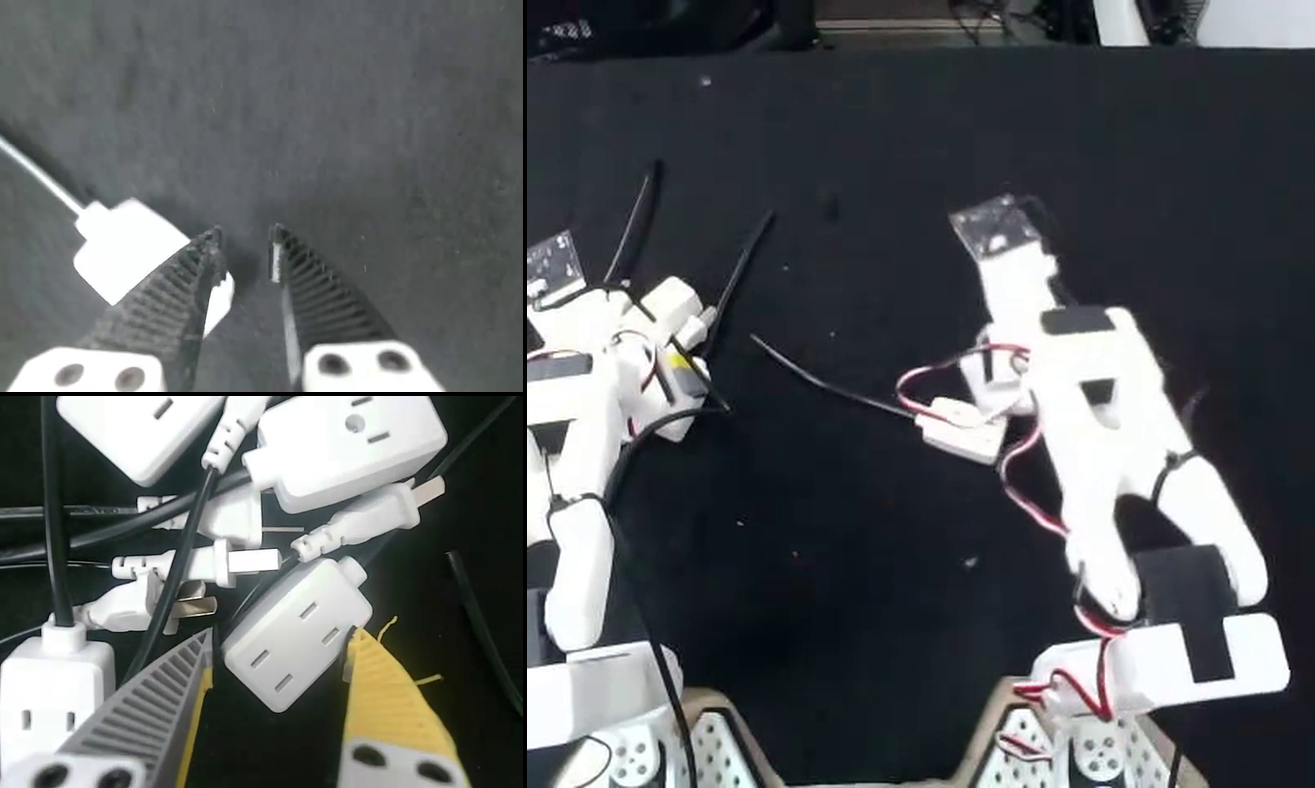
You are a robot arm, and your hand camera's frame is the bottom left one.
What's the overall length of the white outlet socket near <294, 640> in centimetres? 5.3 centimeters, roughly.
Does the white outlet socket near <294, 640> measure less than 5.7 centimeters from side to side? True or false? true
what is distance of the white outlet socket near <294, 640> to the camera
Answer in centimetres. Roughly 11.4 centimeters.
